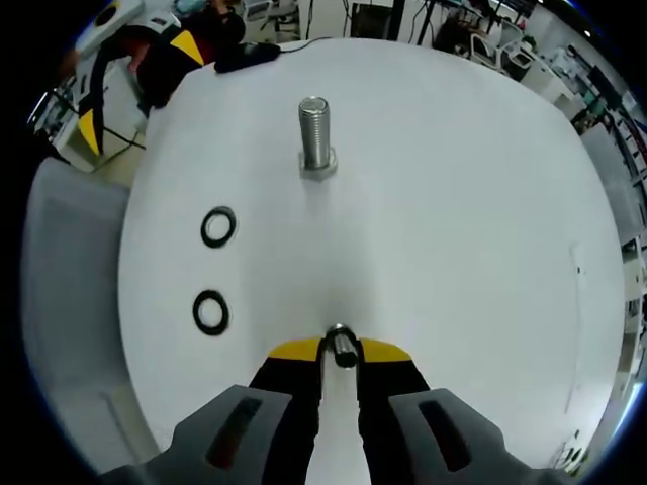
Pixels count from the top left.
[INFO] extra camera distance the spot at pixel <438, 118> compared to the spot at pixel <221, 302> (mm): 53
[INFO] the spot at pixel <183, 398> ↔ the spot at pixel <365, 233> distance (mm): 212
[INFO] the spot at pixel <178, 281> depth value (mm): 144
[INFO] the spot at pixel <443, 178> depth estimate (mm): 170
